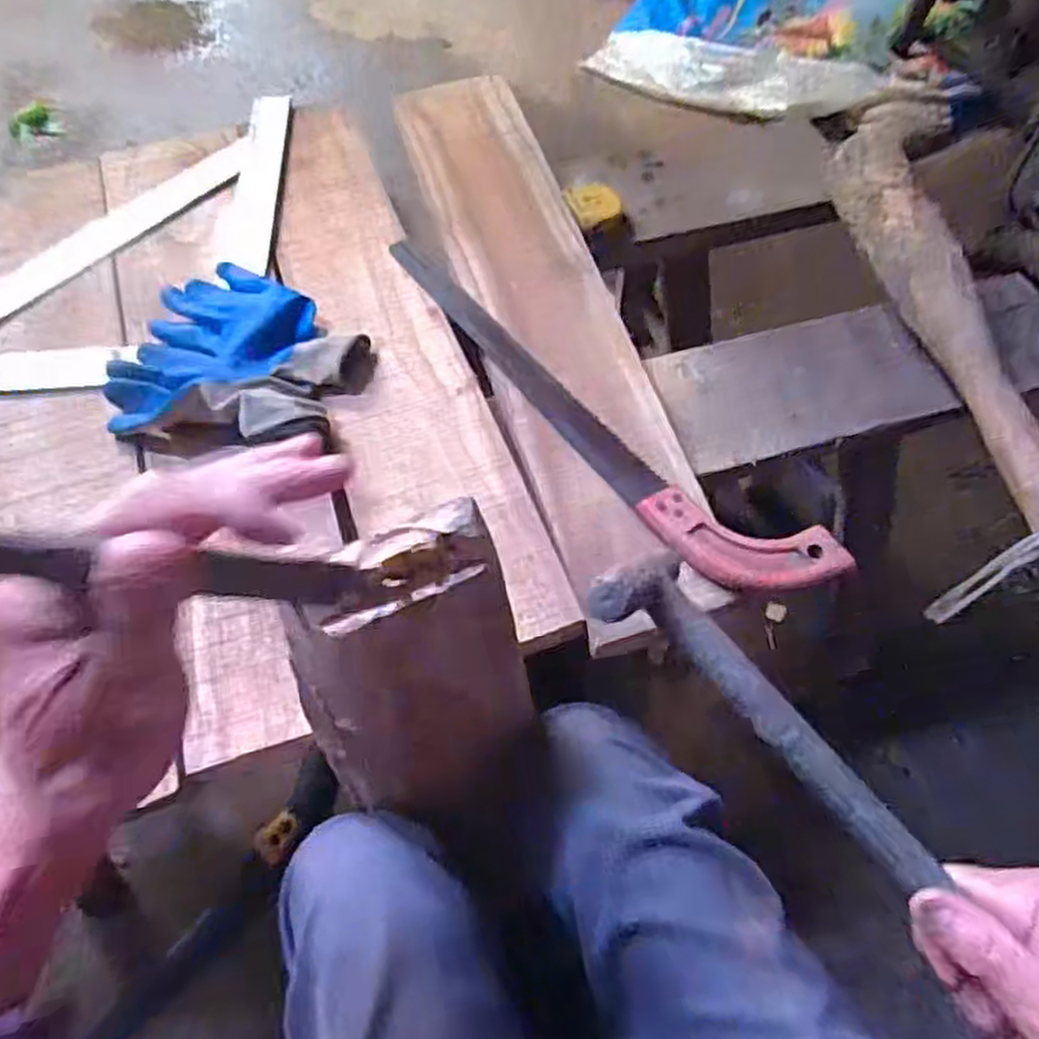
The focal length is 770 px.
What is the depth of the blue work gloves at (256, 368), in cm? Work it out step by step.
Edges: (106, 363), (376, 363)
True span ≈ 22.3 cm
Span in pixels = 376 - 106 = 270 px
Depth = focal length · true span / span in pixels = 770 · 22.3 / 270 = 63.6 cm
